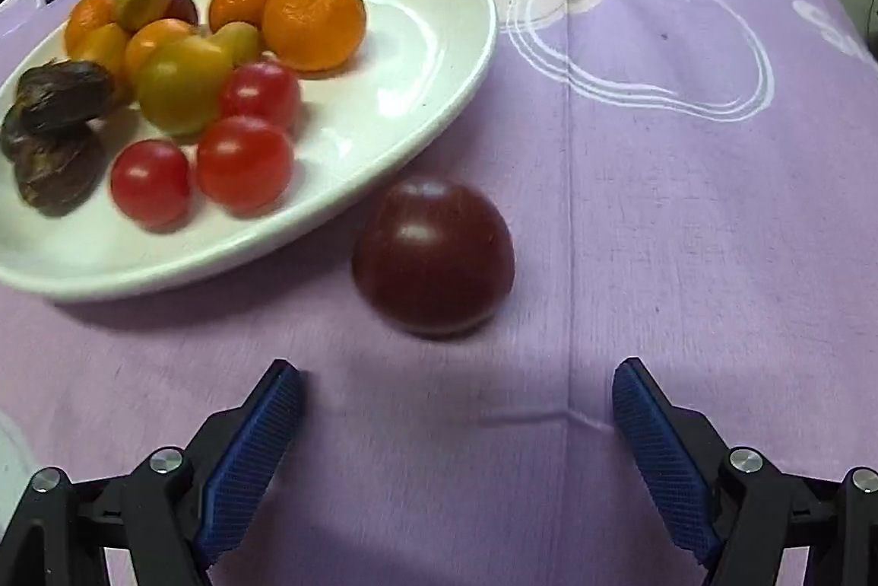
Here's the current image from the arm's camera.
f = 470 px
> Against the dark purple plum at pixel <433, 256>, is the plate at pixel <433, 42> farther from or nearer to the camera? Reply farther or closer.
farther
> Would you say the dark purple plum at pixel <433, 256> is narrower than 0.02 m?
no
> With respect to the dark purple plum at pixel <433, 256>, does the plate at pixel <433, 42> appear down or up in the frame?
up
